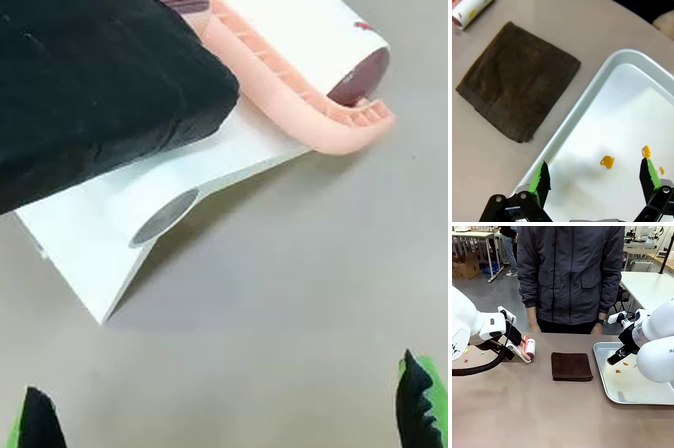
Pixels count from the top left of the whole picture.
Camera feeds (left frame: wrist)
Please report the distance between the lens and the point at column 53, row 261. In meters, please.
Approximately 0.249 m.
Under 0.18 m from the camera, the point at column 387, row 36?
No.
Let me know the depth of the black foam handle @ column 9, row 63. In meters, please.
Close to 0.110 m.
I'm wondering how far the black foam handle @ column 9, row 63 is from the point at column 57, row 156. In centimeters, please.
Roughly 2.2 cm in a straight line.
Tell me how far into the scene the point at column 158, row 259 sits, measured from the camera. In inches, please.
It's about 9.7 in away.
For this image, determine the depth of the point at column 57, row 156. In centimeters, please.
Looks like 10.7 cm.
